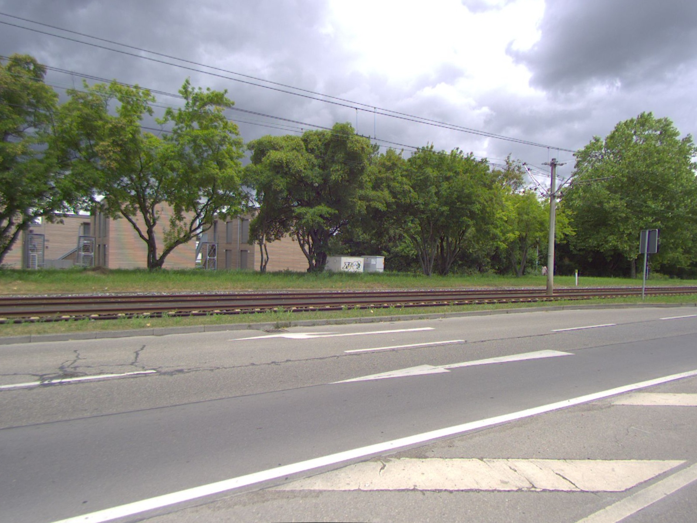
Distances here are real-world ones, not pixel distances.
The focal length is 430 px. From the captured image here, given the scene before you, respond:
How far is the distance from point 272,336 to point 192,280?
36.7ft

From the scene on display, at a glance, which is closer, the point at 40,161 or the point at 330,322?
the point at 330,322

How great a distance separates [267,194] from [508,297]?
39.1 ft

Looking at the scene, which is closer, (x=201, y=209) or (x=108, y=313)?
(x=108, y=313)

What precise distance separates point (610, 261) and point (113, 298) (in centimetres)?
6877

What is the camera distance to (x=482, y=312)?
13.3m

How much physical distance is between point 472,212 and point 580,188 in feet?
91.7

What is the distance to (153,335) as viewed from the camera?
791 cm

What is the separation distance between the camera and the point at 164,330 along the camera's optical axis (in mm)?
8318

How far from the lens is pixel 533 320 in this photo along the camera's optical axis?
11853mm

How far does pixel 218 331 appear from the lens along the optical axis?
856cm

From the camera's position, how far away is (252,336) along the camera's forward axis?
807 centimetres

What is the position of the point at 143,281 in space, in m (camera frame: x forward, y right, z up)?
(16.75, -8.25, -0.79)

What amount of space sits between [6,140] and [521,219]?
31.6 m

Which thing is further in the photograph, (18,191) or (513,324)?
(18,191)

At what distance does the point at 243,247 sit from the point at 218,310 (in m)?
30.7

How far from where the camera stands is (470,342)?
27.2ft

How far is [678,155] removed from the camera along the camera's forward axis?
47859mm

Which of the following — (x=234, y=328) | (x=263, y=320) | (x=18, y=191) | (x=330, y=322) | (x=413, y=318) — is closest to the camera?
(x=234, y=328)

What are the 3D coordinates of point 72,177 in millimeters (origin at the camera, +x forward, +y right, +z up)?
(16083, -10708, 3124)

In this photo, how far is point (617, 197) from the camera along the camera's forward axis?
150 ft

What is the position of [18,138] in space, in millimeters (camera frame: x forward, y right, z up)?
(14289, -11470, 4091)

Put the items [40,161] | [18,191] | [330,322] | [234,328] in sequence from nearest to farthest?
[234,328], [330,322], [18,191], [40,161]
